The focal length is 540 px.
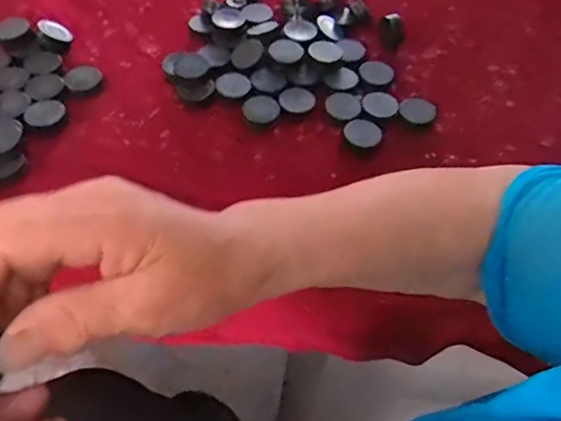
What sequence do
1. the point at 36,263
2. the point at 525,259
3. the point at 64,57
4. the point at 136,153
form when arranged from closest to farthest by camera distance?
the point at 36,263, the point at 525,259, the point at 136,153, the point at 64,57

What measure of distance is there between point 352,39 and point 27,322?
42.6 centimetres

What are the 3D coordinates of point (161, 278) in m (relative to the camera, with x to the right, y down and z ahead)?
(-0.046, 0.027, 0.212)

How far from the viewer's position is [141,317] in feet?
0.691

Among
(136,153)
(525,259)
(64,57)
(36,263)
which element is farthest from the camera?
(64,57)

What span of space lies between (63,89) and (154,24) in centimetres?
12.6

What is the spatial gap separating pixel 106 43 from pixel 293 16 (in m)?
0.187

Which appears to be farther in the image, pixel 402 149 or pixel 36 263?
pixel 402 149

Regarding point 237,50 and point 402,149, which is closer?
point 402,149

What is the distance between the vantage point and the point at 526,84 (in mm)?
497

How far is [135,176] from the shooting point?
1.440 ft

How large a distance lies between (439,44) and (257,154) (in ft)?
0.768

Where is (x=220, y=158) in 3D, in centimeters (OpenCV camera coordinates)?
(-5.1, -4.4, 45.6)

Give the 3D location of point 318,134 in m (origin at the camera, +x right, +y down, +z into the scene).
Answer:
(0.033, -0.066, 0.465)

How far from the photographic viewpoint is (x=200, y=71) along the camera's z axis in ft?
1.616

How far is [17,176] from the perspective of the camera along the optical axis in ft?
1.383

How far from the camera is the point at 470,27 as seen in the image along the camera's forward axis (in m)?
0.534

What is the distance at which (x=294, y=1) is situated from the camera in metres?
0.556

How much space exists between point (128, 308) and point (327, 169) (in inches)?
10.52

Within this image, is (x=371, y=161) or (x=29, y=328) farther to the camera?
(x=371, y=161)

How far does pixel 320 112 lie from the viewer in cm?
47.7

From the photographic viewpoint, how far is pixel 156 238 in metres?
0.217

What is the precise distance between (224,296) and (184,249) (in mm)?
26
